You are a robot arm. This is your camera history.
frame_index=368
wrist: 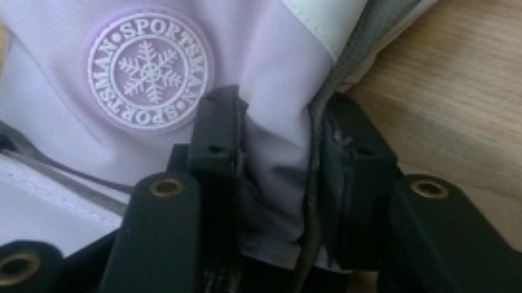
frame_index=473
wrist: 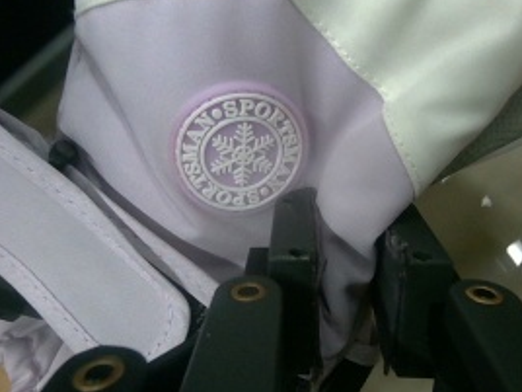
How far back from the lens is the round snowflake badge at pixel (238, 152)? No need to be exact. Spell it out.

Nine centimetres.

